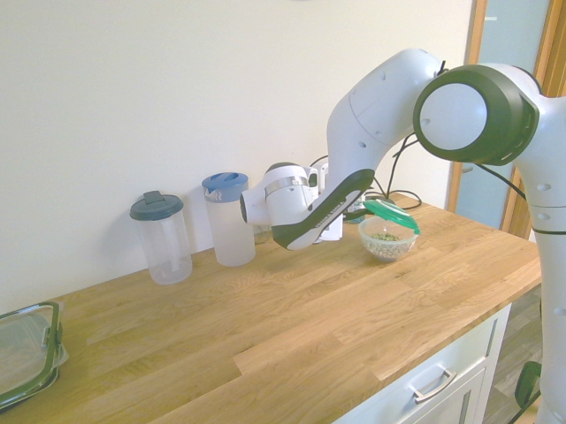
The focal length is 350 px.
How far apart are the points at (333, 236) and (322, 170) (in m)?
0.17
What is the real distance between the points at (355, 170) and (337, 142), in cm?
5.3
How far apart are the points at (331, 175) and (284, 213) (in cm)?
14.9
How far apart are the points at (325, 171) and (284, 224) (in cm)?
21.2
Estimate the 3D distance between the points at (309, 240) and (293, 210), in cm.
6.6
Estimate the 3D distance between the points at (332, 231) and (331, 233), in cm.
0.5
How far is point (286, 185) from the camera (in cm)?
69.0
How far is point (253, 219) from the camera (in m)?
0.76
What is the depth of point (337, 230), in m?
0.88
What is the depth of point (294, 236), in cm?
66.2
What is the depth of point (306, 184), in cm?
70.3
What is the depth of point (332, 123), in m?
0.54
